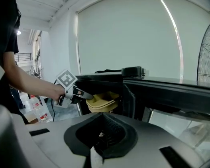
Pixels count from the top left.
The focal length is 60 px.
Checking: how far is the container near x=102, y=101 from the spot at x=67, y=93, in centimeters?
19.1 centimeters
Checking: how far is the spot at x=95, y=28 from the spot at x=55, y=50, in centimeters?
111.8 centimeters
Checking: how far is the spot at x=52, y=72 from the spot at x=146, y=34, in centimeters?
226.3 centimeters
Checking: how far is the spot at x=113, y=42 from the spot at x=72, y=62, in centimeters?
82.6 centimeters
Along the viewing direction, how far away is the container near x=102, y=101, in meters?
0.330 meters
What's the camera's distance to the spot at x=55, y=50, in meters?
1.132 meters
